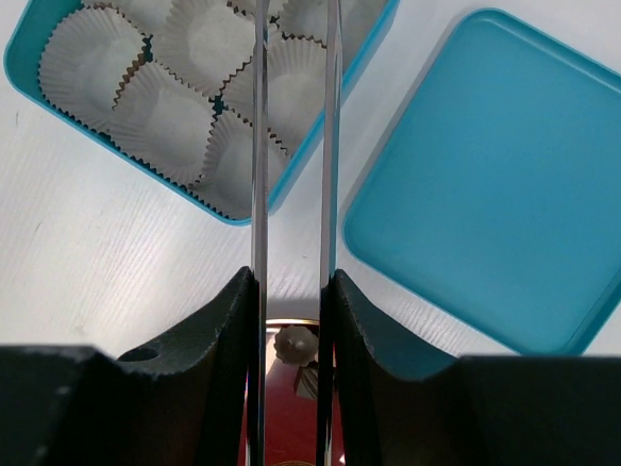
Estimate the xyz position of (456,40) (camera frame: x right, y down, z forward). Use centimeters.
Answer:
(9.8, -12.9, 27.8)

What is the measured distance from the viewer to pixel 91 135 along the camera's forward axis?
0.24 meters

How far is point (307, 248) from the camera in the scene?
298mm

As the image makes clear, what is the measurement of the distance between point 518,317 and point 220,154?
9.27 inches

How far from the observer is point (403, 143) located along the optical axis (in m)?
0.29

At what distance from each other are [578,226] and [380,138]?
0.485ft

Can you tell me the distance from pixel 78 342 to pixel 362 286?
221mm

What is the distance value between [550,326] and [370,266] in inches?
5.18

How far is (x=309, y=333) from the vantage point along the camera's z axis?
11.14 inches

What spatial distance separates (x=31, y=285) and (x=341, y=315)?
304 millimetres

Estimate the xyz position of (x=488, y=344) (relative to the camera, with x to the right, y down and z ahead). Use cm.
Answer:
(12.6, 7.9, 29.7)

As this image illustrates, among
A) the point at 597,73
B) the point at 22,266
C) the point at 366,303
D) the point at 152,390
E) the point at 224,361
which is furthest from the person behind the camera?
the point at 22,266

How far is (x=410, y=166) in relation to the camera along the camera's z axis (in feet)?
0.94

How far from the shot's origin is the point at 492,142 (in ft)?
0.93

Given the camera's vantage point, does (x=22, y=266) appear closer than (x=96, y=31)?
No

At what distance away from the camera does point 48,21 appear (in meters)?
0.26

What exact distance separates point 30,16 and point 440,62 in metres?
0.26

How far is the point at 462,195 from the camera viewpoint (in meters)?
0.29

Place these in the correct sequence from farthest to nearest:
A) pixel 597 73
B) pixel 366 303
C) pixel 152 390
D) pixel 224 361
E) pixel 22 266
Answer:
pixel 22 266 > pixel 597 73 > pixel 366 303 > pixel 224 361 > pixel 152 390

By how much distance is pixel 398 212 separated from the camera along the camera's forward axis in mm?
292

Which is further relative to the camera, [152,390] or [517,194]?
[517,194]

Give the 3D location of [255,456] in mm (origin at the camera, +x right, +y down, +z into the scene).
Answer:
(-16, 64, 118)
